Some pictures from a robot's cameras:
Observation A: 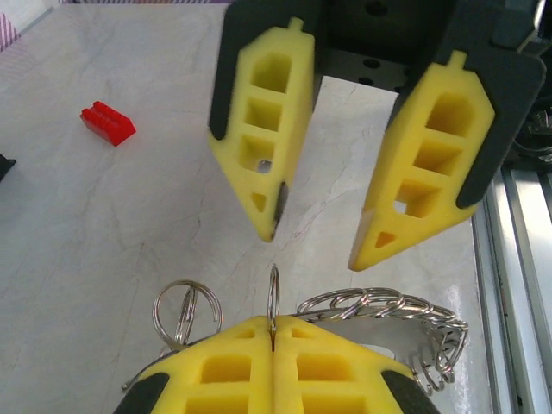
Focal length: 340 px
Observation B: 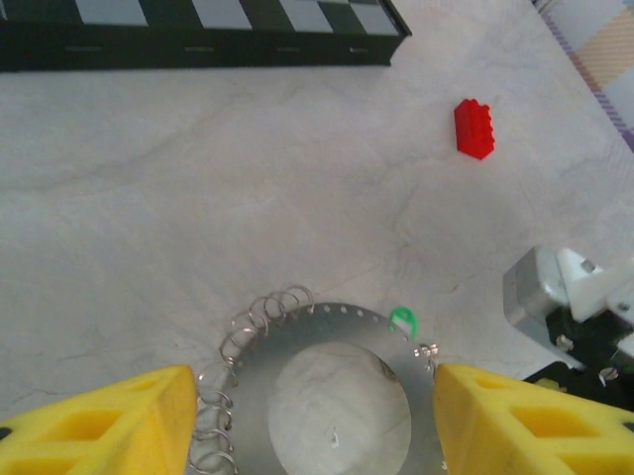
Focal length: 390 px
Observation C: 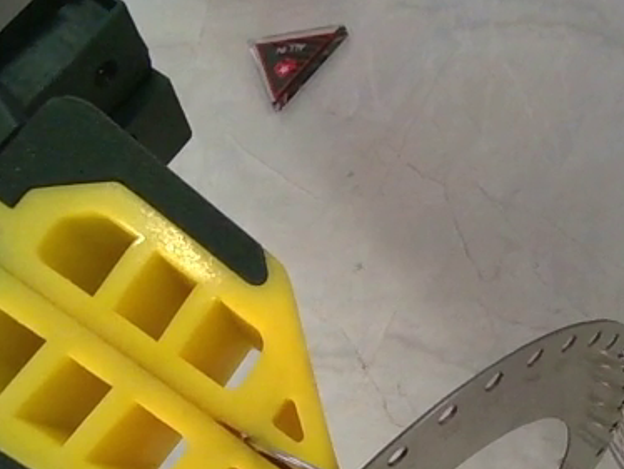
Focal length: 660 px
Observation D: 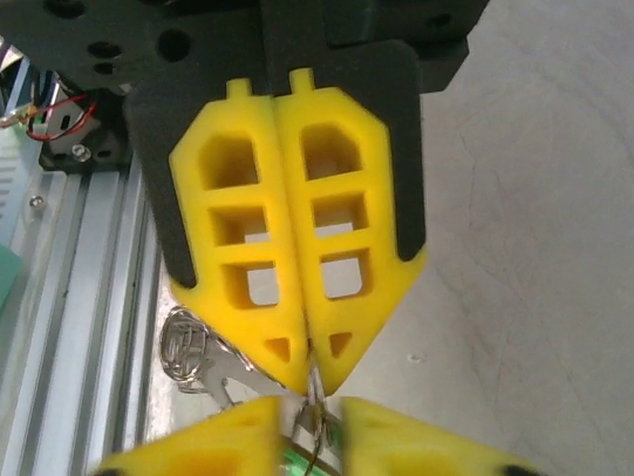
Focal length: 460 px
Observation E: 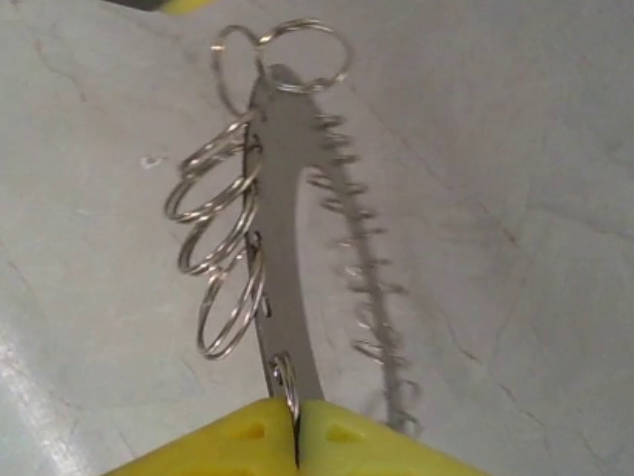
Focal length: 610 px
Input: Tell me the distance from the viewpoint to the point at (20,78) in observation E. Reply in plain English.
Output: 245 millimeters from the camera.
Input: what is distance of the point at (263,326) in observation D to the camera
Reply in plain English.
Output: The camera is 92 millimeters from the point at (263,326) in observation D.
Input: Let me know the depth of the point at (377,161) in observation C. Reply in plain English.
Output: Roughly 362 millimeters.
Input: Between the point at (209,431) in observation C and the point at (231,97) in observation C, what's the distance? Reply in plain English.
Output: Looks like 368 millimeters.
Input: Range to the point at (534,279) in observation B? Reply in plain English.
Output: Estimated at 161 millimeters.
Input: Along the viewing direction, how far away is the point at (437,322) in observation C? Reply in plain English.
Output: 294 millimeters, roughly.
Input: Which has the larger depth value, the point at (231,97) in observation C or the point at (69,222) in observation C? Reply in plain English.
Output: The point at (231,97) in observation C lies farther out.
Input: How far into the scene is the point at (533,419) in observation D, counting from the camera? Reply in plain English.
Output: Roughly 264 millimeters.
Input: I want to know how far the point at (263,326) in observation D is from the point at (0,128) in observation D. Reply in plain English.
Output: roughly 375 millimeters
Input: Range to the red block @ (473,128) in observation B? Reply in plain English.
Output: Approximately 398 millimeters.
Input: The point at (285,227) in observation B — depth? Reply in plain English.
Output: The depth is 287 millimeters.
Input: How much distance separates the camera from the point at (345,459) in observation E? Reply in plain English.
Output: Depth: 74 millimeters.
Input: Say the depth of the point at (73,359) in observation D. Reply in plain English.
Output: Estimated at 283 millimeters.
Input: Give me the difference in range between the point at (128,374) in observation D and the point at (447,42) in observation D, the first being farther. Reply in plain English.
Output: Around 160 millimeters, I think.
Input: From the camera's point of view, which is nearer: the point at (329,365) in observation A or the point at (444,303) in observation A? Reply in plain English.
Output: The point at (329,365) in observation A is closer.
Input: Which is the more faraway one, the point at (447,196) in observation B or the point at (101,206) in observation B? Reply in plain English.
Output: The point at (447,196) in observation B, by depth.
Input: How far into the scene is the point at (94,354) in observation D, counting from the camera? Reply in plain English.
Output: I'd estimate 285 millimeters.
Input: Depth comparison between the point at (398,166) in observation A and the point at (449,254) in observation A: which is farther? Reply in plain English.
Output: The point at (449,254) in observation A sits farther back.
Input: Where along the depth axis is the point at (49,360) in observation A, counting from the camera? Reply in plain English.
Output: The depth is 253 millimeters.
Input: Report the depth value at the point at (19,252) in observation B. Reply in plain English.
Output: Roughly 214 millimeters from the viewpoint.
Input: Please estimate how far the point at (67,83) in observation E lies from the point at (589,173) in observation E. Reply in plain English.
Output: Close to 232 millimeters.
